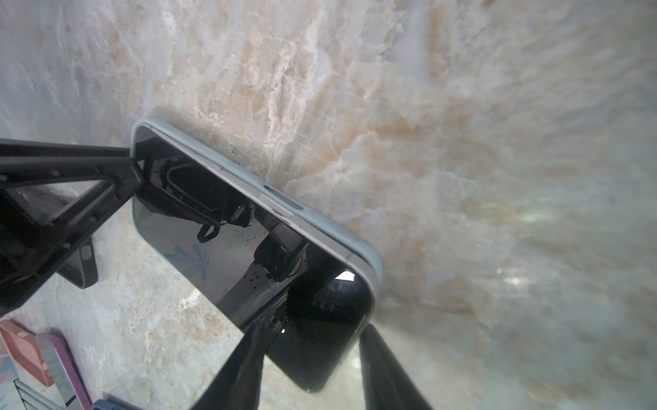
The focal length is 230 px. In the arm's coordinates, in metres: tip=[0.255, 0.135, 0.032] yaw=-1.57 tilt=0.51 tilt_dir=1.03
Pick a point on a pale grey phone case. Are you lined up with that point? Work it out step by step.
Pale grey phone case: at (320, 227)
Going straight down, the gripper lands at: (316, 324)
Gap right in the picture ~ -0.001 m
Gap up in the picture ~ 0.040 m
Picture right, in the arm's axes = (cos(yaw), sin(yaw)) = (cos(-1.57), sin(-1.57)) = (0.001, -1.000)
Picture up, in the arm's axes = (-sin(yaw), cos(yaw)) = (1.000, 0.001)
Move = gap right * picture right + gap up * picture up = -0.001 * (0.001, -1.000) + 0.040 * (1.000, 0.001) = (0.040, 0.001) m
Target = tip + move = (0.255, 0.135) + (0.040, 0.001) = (0.295, 0.136) m
Distance to move = sqrt(0.040**2 + 0.001**2) = 0.040 m
Lined up (within 0.02 m)? 0.040 >= 0.02, so no
